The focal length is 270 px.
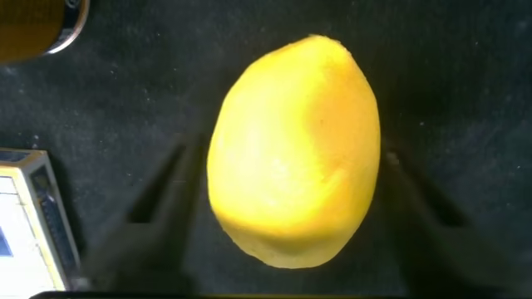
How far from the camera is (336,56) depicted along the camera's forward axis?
8.4cm

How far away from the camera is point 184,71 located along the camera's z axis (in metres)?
0.12

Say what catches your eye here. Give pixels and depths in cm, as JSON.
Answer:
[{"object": "lemon", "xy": [293, 149], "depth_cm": 7.7}]

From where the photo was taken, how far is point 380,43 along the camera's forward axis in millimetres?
111

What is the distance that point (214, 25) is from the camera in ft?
0.36

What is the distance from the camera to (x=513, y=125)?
12.8cm

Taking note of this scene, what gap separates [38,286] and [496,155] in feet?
0.87

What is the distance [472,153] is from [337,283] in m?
0.12

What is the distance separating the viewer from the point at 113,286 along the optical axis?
0.208ft

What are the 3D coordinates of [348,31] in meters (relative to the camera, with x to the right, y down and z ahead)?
(0.035, -0.049, 0.109)

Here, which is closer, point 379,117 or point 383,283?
point 379,117

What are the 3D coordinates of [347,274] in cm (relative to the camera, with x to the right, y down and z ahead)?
(5.7, 8.2, 18.1)

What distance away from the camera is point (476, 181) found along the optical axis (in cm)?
14.4

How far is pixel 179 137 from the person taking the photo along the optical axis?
0.433ft

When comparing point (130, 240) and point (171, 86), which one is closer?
point (130, 240)

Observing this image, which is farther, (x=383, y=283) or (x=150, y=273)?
(x=383, y=283)

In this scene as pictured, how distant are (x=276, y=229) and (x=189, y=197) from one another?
0.115ft
